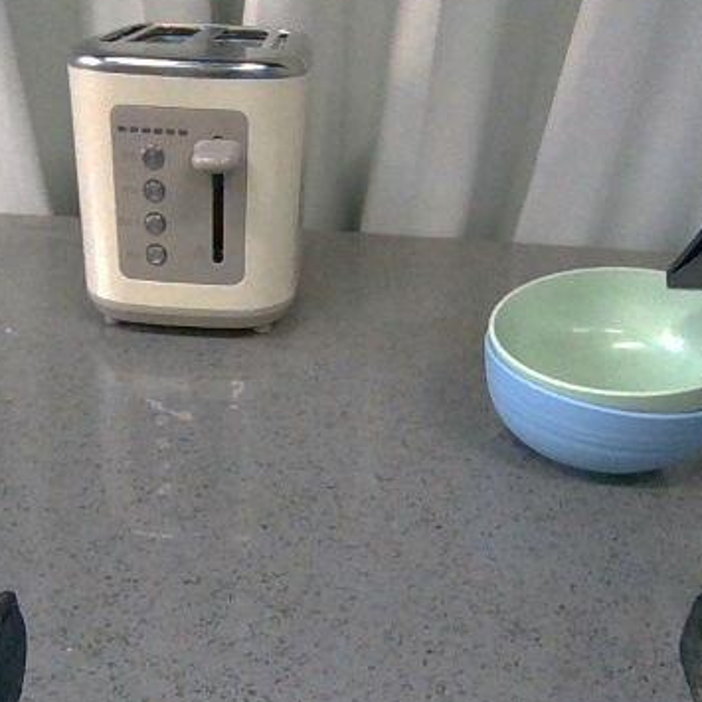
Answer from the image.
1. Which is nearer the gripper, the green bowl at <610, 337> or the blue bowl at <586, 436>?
The blue bowl.
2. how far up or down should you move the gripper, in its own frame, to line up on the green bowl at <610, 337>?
Down 4.2 inches.
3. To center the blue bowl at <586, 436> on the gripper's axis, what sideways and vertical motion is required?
Right 5.8 inches / down 4.5 inches.
